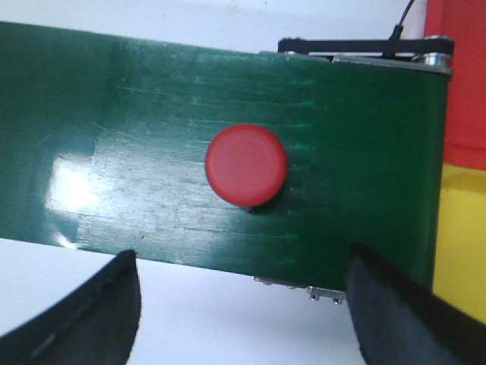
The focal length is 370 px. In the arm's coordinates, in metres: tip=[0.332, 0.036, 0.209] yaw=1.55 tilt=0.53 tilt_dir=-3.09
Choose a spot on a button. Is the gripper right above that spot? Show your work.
Button: pixel (245, 155)
Spot straight below the gripper: (257, 257)
Gap right in the picture ~ -0.003 m
Gap up in the picture ~ 0.049 m
Picture right, in the arm's axes = (cos(yaw), sin(yaw)) = (cos(1.55), sin(1.55)) = (0.021, 1.000)
Picture up, in the arm's axes = (-sin(yaw), cos(yaw)) = (-1.000, 0.021)
Move = gap right * picture right + gap up * picture up = -0.003 * (0.021, 1.000) + 0.049 * (-1.000, 0.021) = (-0.049, -0.002) m
New position = tip + move = (0.332, 0.036) + (-0.049, -0.002) = (0.283, 0.034) m
Length of the move = sqrt((-0.049)**2 + (-0.002)**2) = 0.049 m
Lined up (within 0.02 m)? 0.049 >= 0.02, so no
